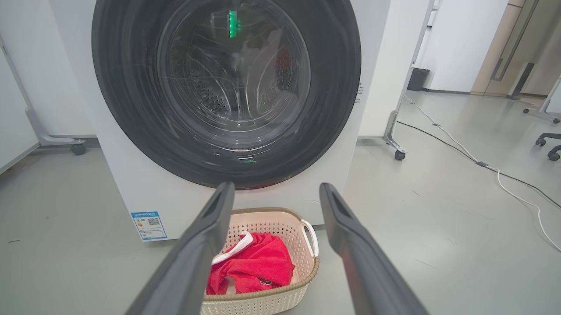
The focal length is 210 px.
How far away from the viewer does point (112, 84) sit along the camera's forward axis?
0.375m

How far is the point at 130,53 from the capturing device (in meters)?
0.364

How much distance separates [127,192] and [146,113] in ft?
0.742

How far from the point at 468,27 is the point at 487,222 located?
11.258 feet

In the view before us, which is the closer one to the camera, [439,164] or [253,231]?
[253,231]

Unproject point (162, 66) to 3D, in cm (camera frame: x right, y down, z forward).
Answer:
(-23.5, -20.2, 41.2)

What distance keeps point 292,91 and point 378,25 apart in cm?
20.8

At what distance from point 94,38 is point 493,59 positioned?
15.931ft

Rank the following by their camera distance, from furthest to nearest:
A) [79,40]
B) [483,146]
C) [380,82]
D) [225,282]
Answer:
[483,146] → [380,82] → [225,282] → [79,40]

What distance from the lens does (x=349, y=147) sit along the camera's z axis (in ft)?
1.787

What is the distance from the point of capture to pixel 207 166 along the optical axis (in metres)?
0.480

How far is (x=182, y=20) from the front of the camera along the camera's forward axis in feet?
1.235

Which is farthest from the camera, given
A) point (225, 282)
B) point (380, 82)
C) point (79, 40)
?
point (380, 82)

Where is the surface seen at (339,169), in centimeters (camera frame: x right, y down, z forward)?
(15.6, 0.2, 57.7)

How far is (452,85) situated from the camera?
10.740ft

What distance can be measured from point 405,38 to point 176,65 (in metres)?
1.094

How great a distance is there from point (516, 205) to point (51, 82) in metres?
2.240

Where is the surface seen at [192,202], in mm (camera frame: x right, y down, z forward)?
(-235, 88, 561)

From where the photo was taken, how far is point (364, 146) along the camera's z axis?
1.359m

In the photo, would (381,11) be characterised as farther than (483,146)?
No

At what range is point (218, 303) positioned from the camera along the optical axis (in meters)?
0.366

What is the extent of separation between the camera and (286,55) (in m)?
0.430
